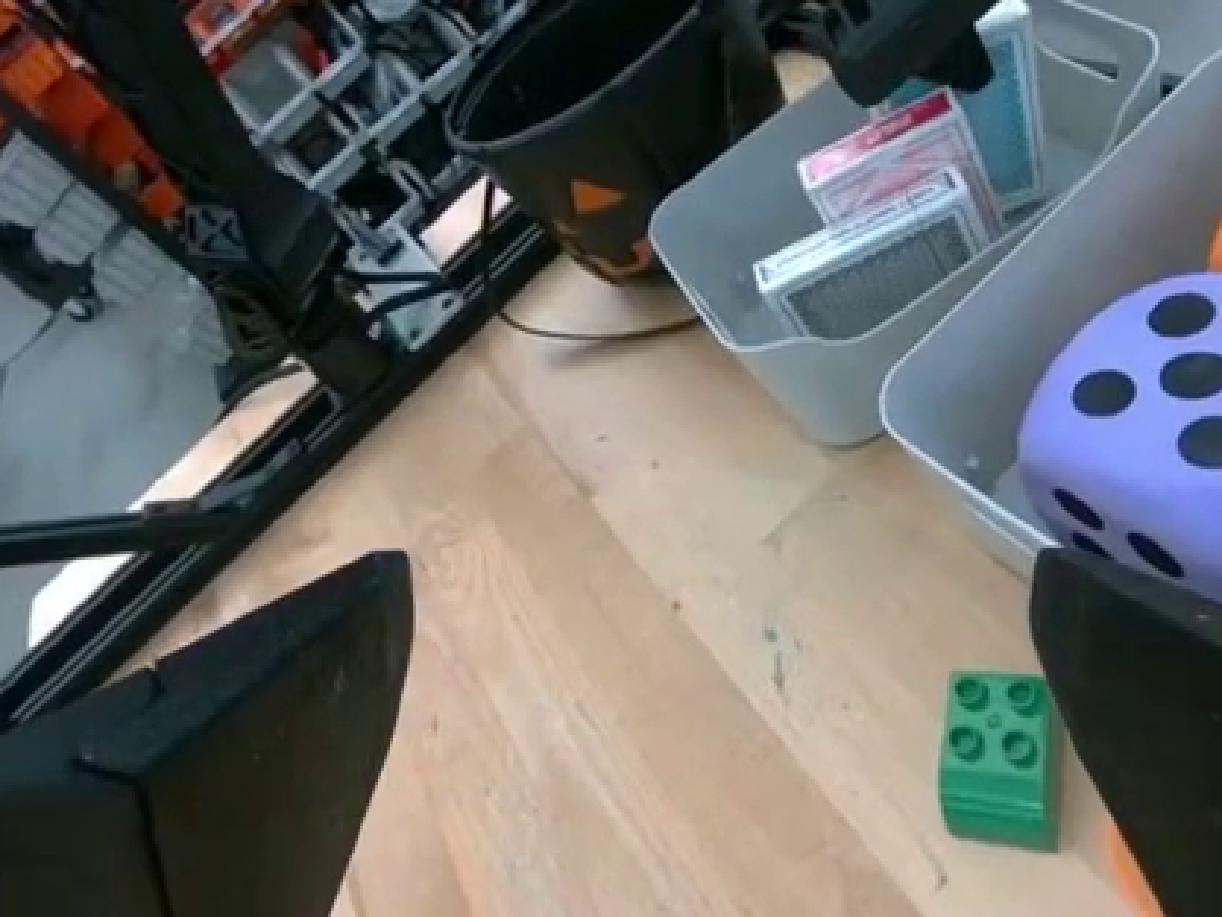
To grasp the green two-stud block, the gripper must open about 3.3 centimeters.
Comparing the grey bin seen at column 737, row 212 with the green two-stud block, the object at greater depth is the grey bin.
The actual length of the green two-stud block is close to 4.9 centimeters.
